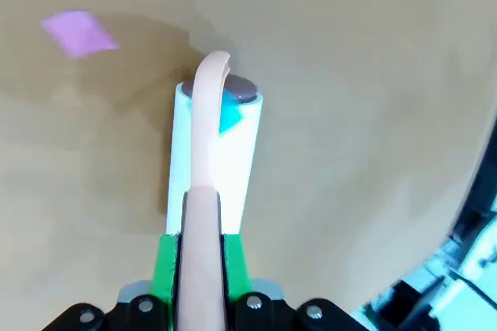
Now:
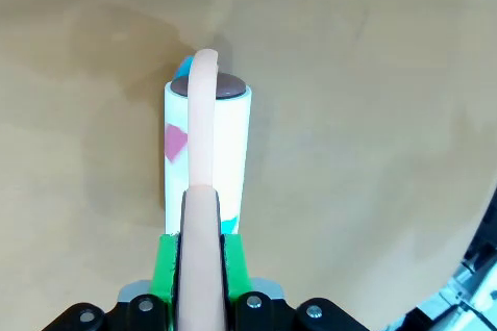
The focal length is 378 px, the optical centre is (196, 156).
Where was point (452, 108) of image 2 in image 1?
[441, 46]
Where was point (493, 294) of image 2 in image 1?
[481, 262]
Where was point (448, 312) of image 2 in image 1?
[435, 285]
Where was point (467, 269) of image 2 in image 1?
[452, 240]
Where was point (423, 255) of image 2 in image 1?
[416, 213]
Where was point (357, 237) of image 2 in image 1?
[349, 188]
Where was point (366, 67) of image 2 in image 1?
out of view
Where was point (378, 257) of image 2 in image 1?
[371, 213]
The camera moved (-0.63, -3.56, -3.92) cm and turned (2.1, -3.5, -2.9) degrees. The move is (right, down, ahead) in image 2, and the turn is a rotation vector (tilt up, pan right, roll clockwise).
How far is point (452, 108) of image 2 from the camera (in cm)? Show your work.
Same point in image 1: (441, 46)
Lens distortion: too large to triangulate
Depth ≈ 35.1 cm
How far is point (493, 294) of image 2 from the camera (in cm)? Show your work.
Same point in image 1: (481, 262)
Lens distortion: too large to triangulate
Depth ≈ 146.6 cm
